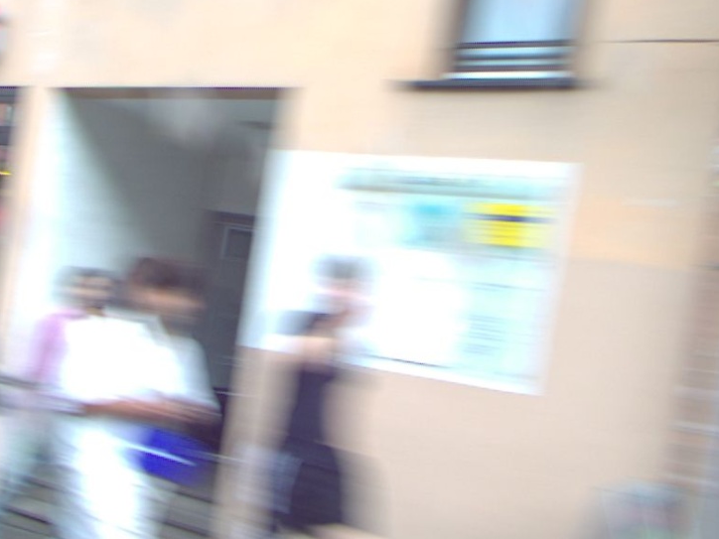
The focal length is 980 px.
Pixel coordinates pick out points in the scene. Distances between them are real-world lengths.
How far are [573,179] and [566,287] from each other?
1.74 feet

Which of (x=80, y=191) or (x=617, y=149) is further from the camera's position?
(x=80, y=191)

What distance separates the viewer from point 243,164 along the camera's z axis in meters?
8.68

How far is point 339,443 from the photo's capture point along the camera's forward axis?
4382mm

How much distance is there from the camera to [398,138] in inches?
222

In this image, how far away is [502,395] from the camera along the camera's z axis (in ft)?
16.9

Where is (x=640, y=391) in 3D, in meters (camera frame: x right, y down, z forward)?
(1.36, 0.58, 4.85)

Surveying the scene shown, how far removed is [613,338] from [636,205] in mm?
639

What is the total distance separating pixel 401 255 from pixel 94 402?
2.22m

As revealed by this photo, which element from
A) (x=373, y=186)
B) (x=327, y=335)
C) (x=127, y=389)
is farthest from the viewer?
(x=373, y=186)

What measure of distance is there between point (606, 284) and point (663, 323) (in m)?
0.34

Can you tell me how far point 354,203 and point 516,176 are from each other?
3.08 feet

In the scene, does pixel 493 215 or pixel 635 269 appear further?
pixel 493 215

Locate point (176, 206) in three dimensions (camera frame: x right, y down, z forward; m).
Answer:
(-1.54, -0.50, 8.23)

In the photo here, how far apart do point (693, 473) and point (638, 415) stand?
1.26ft

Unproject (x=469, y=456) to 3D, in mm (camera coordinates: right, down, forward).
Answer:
(574, 948, 5159)

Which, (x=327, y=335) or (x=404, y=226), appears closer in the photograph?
(x=327, y=335)

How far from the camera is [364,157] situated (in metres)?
5.75

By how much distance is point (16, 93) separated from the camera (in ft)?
23.3

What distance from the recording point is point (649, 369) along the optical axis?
4853mm

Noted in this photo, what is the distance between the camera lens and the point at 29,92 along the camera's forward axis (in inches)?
277

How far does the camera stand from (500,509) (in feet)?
16.6

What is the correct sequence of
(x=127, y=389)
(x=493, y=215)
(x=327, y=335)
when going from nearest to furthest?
1. (x=127, y=389)
2. (x=327, y=335)
3. (x=493, y=215)
